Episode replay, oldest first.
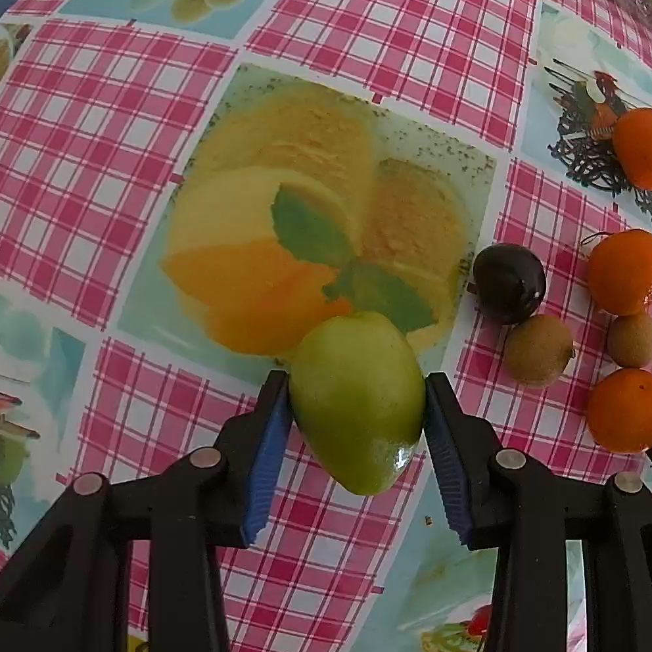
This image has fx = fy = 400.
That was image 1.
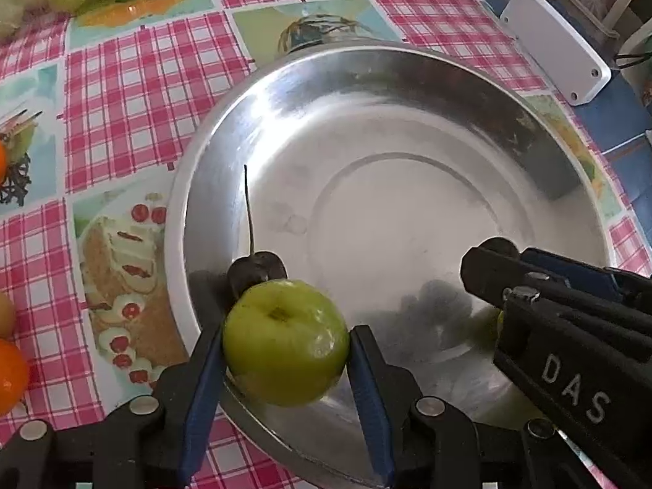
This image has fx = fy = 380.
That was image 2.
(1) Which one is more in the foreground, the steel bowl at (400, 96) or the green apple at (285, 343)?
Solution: green apple
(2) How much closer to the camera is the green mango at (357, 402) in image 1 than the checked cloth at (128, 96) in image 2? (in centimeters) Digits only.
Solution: 11.0
